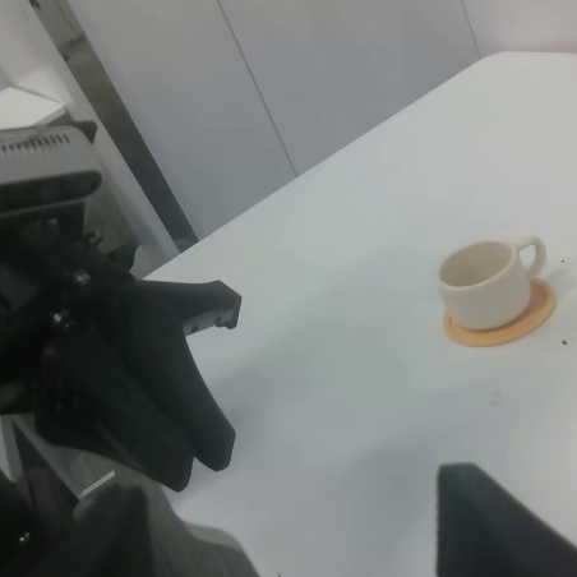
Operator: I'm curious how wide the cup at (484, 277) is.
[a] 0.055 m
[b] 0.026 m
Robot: a
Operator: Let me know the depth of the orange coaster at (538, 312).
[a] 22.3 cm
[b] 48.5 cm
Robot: b
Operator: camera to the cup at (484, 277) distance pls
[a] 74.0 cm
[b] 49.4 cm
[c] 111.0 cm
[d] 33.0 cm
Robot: b
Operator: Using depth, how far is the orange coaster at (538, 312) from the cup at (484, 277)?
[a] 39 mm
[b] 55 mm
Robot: a
